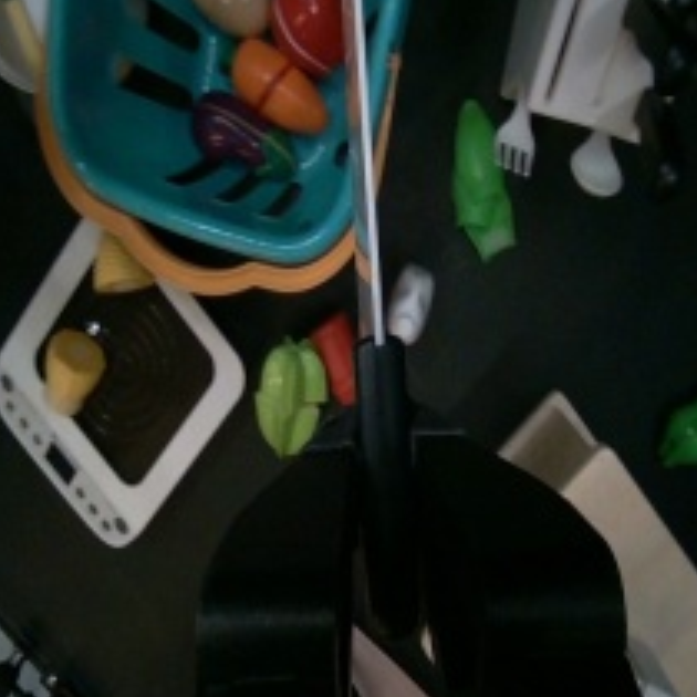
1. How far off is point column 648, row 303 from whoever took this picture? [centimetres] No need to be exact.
approximately 39 centimetres
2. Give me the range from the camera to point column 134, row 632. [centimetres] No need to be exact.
approximately 48 centimetres
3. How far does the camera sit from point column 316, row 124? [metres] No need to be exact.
approximately 0.38 metres
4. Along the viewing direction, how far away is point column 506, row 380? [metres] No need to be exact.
approximately 0.41 metres
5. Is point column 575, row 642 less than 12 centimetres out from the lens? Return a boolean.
true
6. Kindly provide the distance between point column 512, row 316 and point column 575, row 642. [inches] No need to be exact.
approximately 14 inches
